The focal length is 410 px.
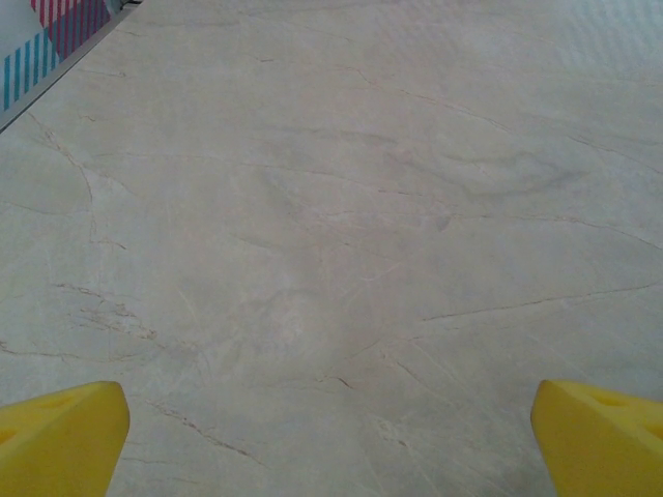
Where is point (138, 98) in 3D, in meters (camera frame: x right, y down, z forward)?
(-0.118, -0.095, 0.254)

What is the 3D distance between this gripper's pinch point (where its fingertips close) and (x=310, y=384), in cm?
5.5

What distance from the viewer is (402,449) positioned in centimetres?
13.3

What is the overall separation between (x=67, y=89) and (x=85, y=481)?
265 mm

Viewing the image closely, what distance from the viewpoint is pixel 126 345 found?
0.155 metres

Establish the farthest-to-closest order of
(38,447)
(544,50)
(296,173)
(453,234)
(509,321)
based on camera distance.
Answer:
(544,50)
(296,173)
(453,234)
(509,321)
(38,447)

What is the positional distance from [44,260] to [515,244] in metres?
0.211

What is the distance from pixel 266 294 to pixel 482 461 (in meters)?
0.098

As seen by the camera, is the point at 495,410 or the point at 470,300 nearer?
the point at 495,410

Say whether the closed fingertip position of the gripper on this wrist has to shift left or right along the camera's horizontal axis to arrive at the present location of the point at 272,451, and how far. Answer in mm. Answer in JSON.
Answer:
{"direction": "left", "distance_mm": 18}

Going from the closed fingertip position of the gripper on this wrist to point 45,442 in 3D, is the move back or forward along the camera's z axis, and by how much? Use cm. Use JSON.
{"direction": "back", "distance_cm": 2.5}

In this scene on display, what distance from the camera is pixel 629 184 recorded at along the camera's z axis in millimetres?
204

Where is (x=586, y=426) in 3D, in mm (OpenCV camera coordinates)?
(49, 33, 75)

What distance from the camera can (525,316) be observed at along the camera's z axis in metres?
0.161

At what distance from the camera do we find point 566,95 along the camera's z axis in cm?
25.1

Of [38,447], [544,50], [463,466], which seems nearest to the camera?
[38,447]

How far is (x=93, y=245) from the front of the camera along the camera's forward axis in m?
0.184

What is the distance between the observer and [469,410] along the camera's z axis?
0.140 m

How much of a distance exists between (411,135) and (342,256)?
9.3 centimetres

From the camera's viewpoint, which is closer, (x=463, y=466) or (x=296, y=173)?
(x=463, y=466)

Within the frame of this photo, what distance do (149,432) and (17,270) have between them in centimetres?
10.0

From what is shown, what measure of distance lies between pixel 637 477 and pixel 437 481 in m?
0.075

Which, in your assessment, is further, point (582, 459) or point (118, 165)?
point (118, 165)

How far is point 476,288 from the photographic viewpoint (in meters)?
0.169

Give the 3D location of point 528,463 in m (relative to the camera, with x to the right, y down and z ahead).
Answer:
(0.066, 0.069, 0.130)

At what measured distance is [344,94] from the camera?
25.3 cm

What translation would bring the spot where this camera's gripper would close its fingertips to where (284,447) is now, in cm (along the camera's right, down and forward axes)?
(-1.4, 3.0, 4.1)
